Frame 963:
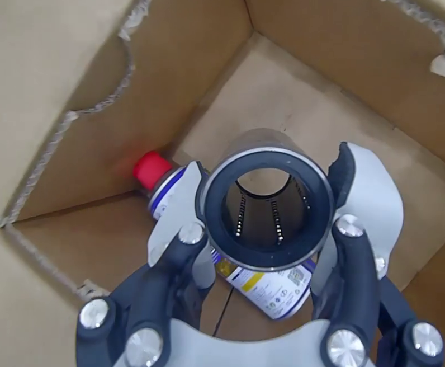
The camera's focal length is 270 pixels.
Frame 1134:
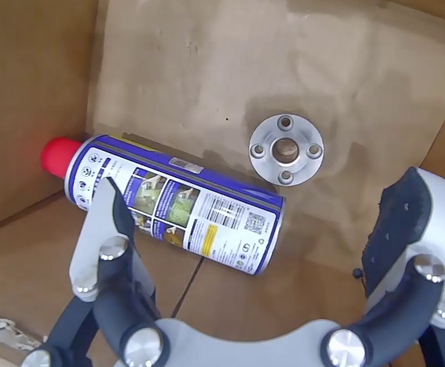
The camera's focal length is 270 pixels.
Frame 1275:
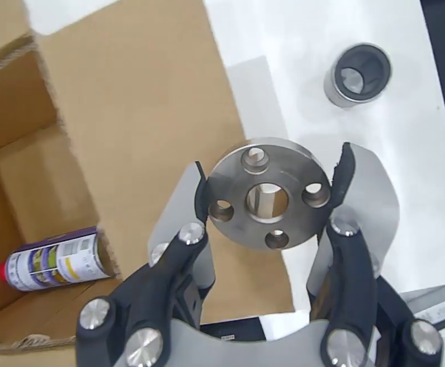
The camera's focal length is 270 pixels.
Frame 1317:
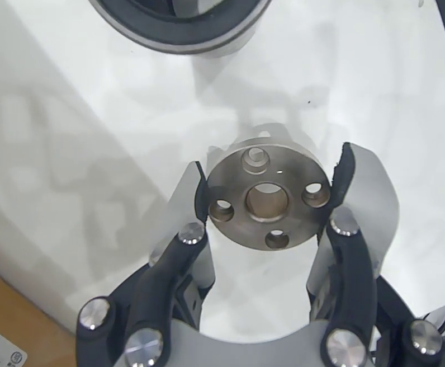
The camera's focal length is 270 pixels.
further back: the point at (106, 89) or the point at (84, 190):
The point at (84, 190)
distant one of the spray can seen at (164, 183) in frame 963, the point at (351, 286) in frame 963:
The spray can seen at (164, 183) in frame 963
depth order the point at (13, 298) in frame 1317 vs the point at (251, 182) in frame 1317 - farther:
The point at (13, 298) in frame 1317
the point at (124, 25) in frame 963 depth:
141 mm
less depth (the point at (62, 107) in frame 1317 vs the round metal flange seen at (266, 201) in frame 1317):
The round metal flange seen at (266, 201) in frame 1317
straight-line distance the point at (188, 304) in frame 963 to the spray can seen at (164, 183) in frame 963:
165 mm
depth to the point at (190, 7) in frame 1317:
122 mm
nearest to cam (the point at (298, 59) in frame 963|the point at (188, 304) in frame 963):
The point at (188, 304) in frame 963
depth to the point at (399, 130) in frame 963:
244 mm
